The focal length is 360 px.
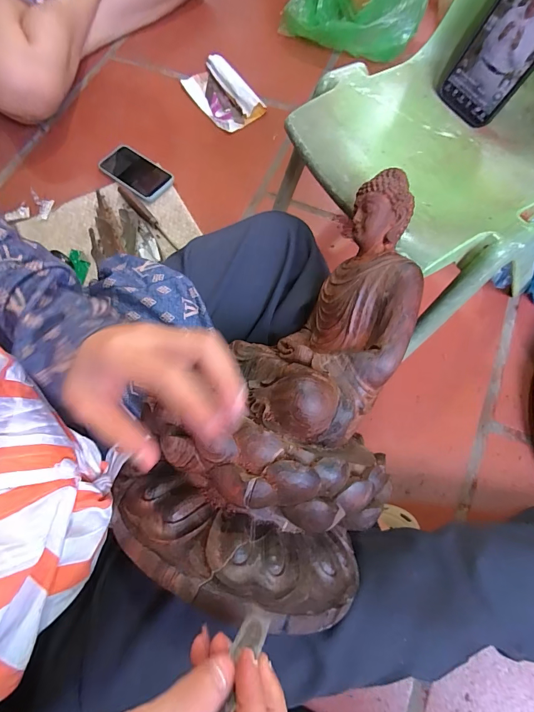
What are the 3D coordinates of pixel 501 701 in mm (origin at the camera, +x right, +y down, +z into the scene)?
(289, 426, 444)

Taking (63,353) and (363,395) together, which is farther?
(363,395)

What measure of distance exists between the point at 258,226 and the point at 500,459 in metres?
0.487

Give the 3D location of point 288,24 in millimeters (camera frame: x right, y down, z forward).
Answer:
(49, -758, 822)

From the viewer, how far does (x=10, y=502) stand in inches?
9.33

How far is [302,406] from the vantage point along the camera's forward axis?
25.1 cm

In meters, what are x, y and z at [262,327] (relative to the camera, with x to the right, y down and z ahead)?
(-0.005, -0.033, 0.417)

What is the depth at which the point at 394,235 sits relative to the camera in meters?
0.336

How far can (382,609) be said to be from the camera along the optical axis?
1.017ft

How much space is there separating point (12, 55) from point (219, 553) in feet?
2.858

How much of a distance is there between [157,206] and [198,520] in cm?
62.6

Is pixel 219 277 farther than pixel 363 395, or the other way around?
pixel 219 277

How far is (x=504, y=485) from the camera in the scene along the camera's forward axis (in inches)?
20.65

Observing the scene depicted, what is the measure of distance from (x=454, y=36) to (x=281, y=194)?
0.926 ft

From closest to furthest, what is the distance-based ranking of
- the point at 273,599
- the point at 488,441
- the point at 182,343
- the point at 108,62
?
the point at 182,343
the point at 273,599
the point at 488,441
the point at 108,62

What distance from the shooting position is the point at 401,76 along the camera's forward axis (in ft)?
1.502

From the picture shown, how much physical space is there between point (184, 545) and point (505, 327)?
60.5 centimetres

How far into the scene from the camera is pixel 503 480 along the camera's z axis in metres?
0.526

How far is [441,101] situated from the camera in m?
0.456

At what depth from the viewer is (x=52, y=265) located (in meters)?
0.272

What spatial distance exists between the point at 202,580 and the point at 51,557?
0.113 m

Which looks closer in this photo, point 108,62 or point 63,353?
point 63,353

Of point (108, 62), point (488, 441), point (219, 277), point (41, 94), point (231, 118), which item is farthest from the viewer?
point (108, 62)
